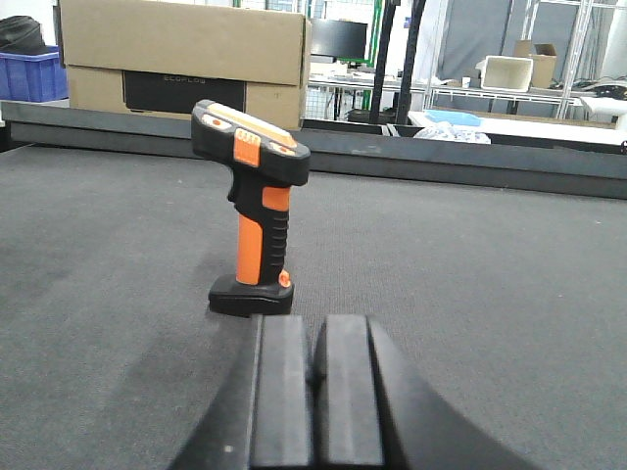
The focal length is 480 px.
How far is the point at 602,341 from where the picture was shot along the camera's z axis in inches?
17.66

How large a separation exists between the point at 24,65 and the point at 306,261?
150.0cm

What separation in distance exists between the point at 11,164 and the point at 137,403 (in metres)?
0.694

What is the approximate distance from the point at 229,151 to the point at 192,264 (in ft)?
0.617

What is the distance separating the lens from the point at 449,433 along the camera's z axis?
71 millimetres

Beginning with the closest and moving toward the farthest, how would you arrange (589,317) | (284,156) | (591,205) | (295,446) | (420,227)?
(295,446)
(284,156)
(589,317)
(420,227)
(591,205)

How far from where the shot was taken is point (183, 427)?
30.9cm

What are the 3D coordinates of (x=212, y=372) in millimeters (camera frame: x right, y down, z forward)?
(-76, 114, 360)

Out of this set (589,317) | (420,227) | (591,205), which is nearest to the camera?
(589,317)

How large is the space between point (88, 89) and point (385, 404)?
1.049 meters

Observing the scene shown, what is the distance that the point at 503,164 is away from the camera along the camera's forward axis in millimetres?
958

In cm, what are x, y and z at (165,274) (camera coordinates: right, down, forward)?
(-15.4, 5.7, 50.0)

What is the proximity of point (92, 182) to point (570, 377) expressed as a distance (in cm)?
71.0

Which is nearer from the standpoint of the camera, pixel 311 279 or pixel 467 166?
pixel 311 279

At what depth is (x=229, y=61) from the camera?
37.37 inches

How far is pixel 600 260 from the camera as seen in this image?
63.7 centimetres

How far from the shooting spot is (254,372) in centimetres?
8.8

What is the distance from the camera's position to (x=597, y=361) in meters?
0.417

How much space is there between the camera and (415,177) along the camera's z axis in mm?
973

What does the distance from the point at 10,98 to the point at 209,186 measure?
119.3cm

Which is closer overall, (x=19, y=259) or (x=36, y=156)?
(x=19, y=259)

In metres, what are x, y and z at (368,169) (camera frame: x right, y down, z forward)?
(0.109, -0.100, 0.974)

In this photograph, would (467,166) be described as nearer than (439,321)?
No
